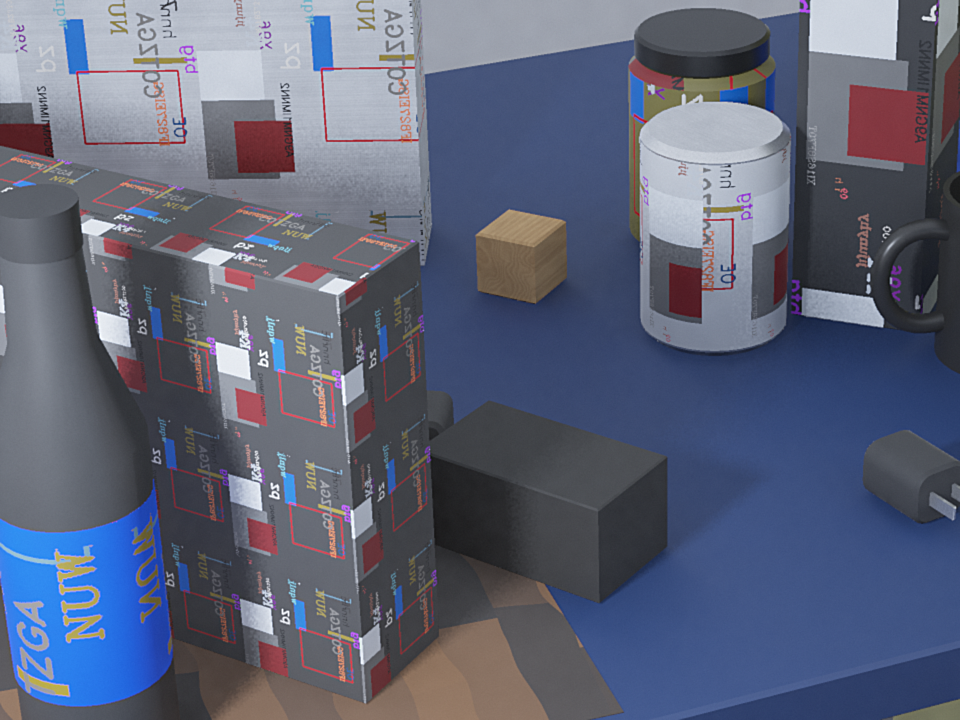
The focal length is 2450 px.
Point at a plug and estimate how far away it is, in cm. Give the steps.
Location: (913, 476)
Endpoints: (896, 508), (934, 446)
Size in the image = sqrt((934 - 896)**2 + (508 - 446)**2) = 73 px
Actual size ~ 3.2 cm
Depth = focal length * actual size / size in the image = 2450 * 3.2 / 73 = 107.4 cm
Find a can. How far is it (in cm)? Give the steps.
Location: (714, 227)
Endpoints: (715, 102), (715, 355)
Size in the image = 355 - 102 = 253 px
Actual size ~ 12.7 cm
Depth = focal length * actual size / size in the image = 2450 * 12.7 / 253 = 123.0 cm
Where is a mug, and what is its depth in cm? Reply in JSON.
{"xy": [948, 277], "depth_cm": 119.0}
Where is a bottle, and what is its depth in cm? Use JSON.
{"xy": [74, 488], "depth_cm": 86.8}
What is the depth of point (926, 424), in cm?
115.9
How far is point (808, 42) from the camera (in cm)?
119.5
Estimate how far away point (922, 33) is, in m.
1.171
